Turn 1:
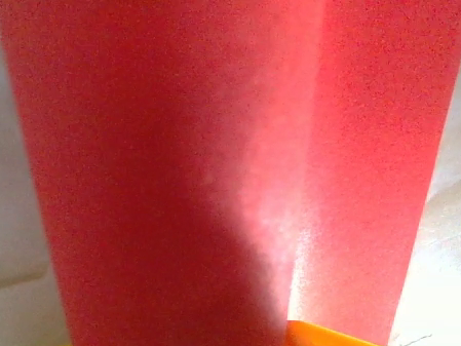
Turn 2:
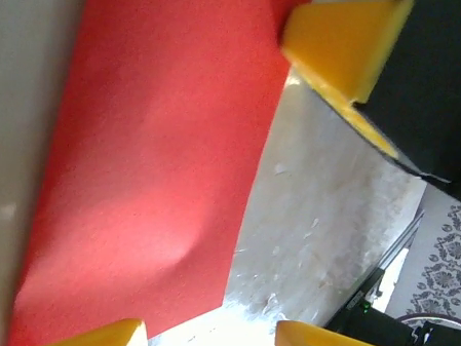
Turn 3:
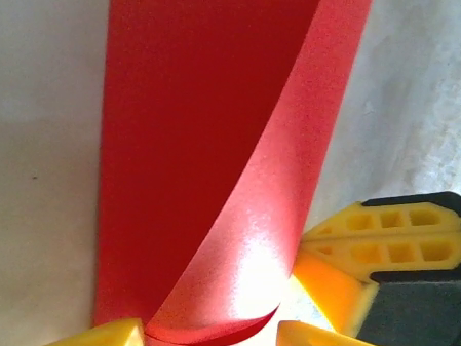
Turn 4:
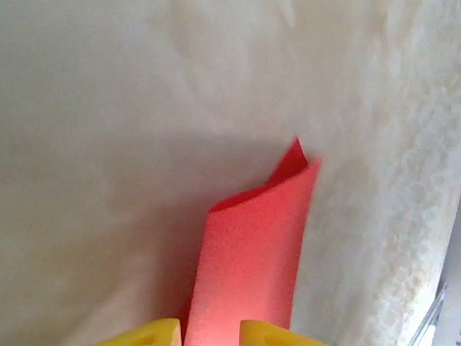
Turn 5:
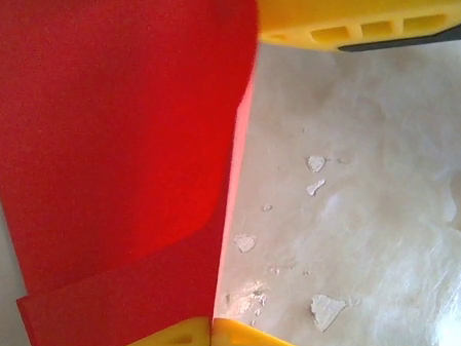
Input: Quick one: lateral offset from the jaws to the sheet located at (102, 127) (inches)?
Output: Left: 1.3 inches
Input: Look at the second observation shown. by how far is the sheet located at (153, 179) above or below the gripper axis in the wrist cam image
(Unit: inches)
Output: Up: 0.9 inches
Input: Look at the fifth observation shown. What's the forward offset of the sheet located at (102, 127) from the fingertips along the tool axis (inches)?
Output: 2.0 inches
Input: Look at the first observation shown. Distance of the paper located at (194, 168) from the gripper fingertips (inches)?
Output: 2.2 inches
